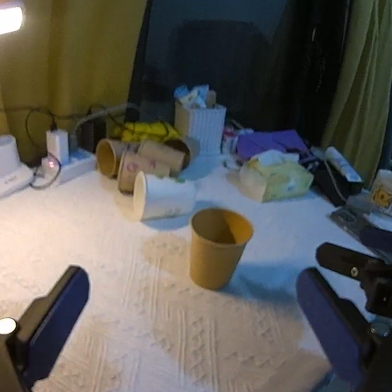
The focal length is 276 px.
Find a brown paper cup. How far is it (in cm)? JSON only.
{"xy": [218, 248], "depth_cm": 27.3}
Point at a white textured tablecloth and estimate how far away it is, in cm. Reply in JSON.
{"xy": [126, 346], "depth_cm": 23.4}
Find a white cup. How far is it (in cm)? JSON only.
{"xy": [165, 197], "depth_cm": 39.3}
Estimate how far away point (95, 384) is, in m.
0.192
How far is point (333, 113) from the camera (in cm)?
103.6
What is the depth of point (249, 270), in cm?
34.9
